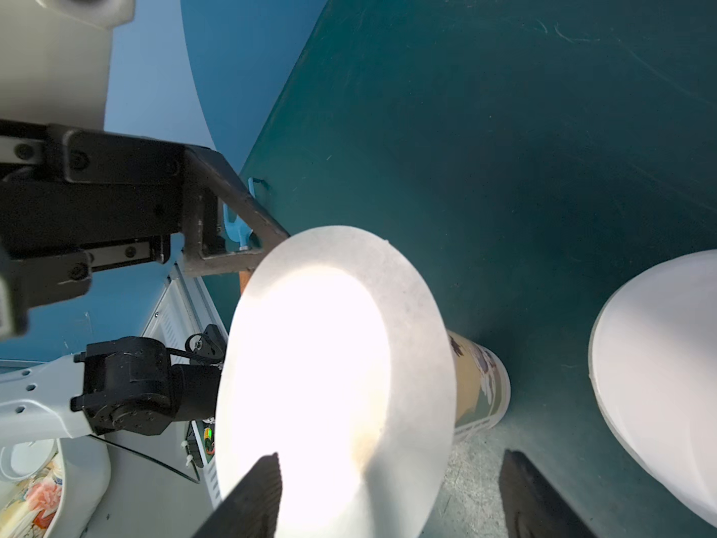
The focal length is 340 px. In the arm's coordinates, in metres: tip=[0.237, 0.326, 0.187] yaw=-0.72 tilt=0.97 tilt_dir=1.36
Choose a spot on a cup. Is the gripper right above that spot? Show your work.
Cup: pixel (482, 378)
Where the gripper would land: (397, 482)
Gap right in the image ≈ -0.008 m (measured parallel to the ground, though from here the point appears right of the landing spot)
Gap up in the image ≈ 0.038 m
Image right, in the arm's axes = (cos(yaw), sin(yaw)) = (cos(-0.72), sin(-0.72)) = (0.752, -0.659)
Image up, in the arm's axes = (-sin(yaw), cos(yaw)) = (0.659, 0.752)
Move = gap right × image right + gap up × image up = -0.008 × (0.752, -0.659) + 0.038 × (0.659, 0.752) = (0.019, 0.034) m
Target = tip + move = (0.237, 0.326) + (0.019, 0.034) = (0.256, 0.360) m
Length of the move = √(0.019² + 0.034²) = 0.039 m
Lined up (within 0.02 m)? 0.039 ≥ 0.02, so no
